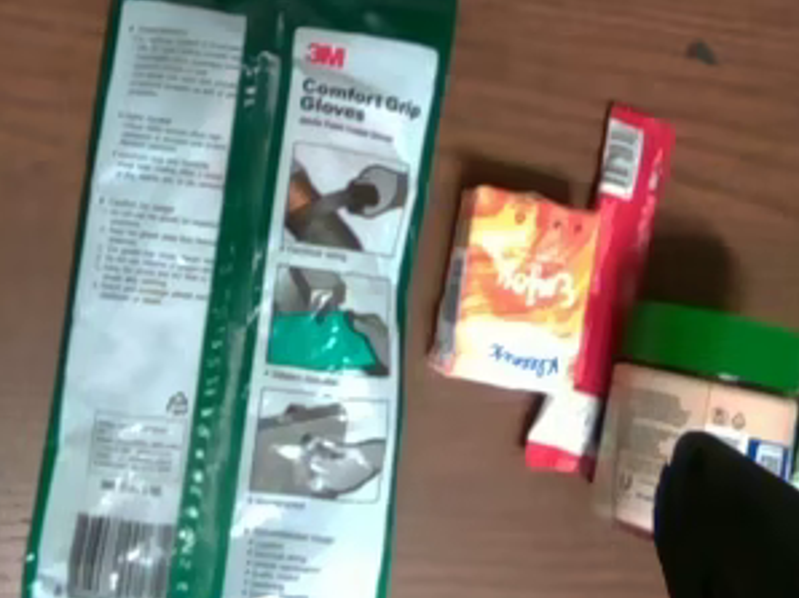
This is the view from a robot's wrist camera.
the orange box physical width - 6 centimeters
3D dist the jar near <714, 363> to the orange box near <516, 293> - 7 centimeters
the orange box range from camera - 34 centimeters
